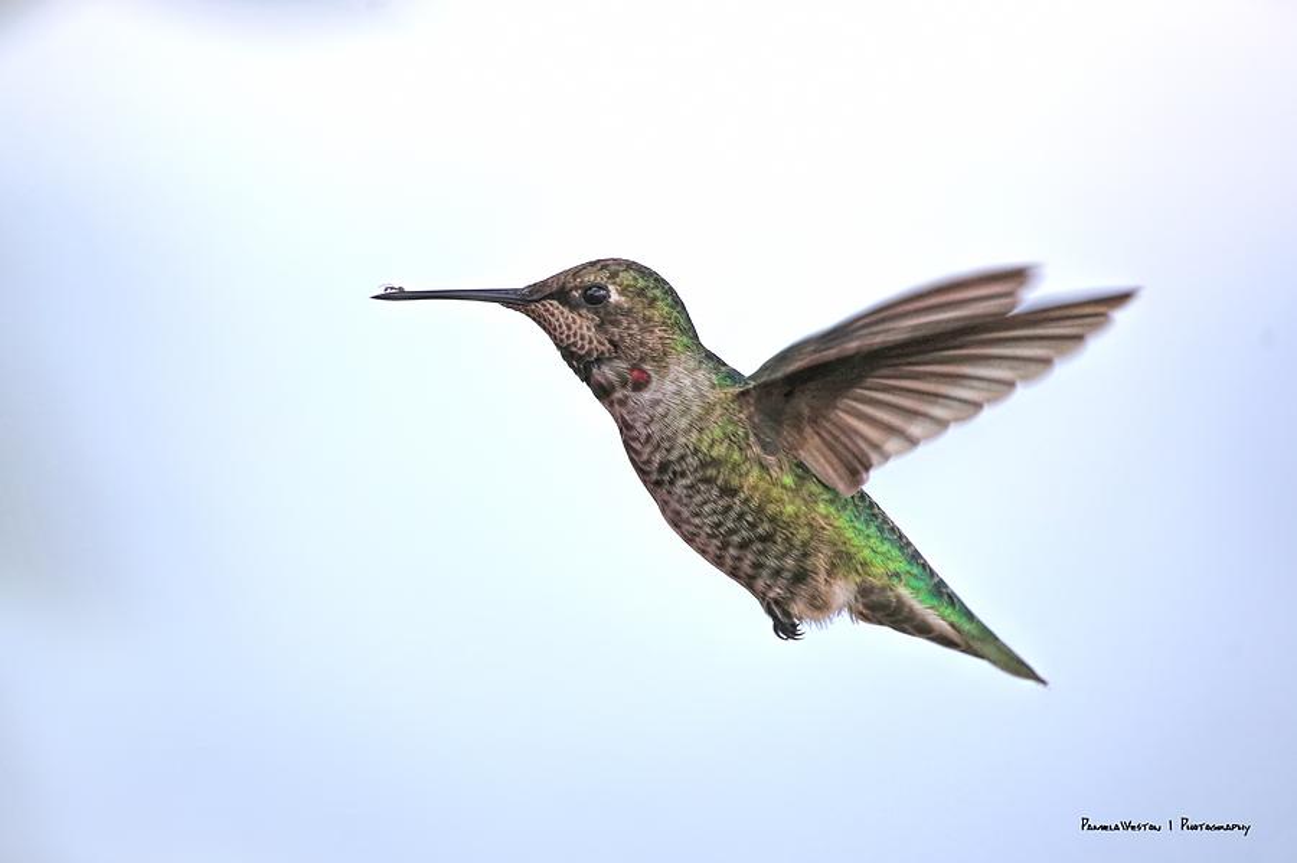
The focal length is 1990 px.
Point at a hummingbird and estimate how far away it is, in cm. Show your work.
Position in the image: (800, 425)
Edges: (379, 298), (1048, 368)
Span in the image = √((1048 − 379)² + (368 − 298)²) = 673 px
True span ≈ 8.3 cm
Depth = focal length × true span / span in the image = 1990 × 8.3 / 673 = 24.5 cm
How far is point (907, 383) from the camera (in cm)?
23.9
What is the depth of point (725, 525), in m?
0.248
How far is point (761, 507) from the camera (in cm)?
25.0
